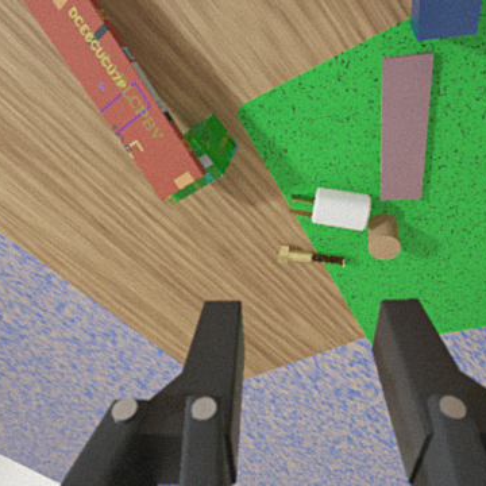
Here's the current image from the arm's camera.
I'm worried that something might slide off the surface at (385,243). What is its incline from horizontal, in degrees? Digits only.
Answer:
2
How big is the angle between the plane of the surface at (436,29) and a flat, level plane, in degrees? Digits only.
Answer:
0
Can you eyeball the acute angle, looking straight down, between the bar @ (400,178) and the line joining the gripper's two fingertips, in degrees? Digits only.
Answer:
82
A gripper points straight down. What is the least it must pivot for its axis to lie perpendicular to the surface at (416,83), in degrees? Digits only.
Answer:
0
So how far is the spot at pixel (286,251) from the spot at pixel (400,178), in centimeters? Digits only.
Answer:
11.1
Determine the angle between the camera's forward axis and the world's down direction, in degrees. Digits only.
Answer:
42
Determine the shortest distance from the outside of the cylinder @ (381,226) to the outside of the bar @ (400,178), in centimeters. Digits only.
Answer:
1.6
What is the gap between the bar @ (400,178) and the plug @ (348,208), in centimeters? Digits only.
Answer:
0.8
